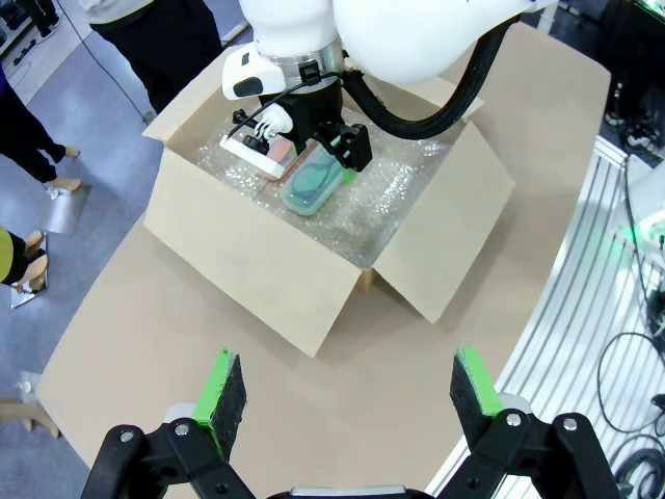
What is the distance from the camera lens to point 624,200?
66.1 cm

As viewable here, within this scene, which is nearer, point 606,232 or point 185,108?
point 185,108

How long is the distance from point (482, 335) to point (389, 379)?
139 mm

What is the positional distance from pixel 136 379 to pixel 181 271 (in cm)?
18.1

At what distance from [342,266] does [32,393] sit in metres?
1.86

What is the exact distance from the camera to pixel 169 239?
1.681 feet

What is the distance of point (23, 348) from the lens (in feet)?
4.85

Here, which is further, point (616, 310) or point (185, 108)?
point (616, 310)

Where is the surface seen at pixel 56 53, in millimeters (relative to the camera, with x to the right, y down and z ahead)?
(-2310, -1690, 2212)

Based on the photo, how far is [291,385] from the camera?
474 mm

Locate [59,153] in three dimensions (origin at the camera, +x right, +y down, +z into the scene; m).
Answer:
(-1.583, -0.592, 1.730)

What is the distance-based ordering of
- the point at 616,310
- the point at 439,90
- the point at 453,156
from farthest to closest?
the point at 616,310 → the point at 439,90 → the point at 453,156

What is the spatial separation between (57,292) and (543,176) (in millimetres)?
2063

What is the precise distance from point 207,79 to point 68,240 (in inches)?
64.63

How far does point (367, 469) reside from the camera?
429 millimetres

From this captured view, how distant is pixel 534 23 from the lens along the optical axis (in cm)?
187.2

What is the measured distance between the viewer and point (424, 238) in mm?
429

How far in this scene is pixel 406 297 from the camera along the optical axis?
0.42 meters

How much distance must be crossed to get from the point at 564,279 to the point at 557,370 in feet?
0.58

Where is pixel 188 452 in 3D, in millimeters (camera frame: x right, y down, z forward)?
(-37, 51, 84)

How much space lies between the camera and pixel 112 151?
1.84 meters

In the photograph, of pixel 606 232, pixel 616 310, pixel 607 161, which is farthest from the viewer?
pixel 607 161
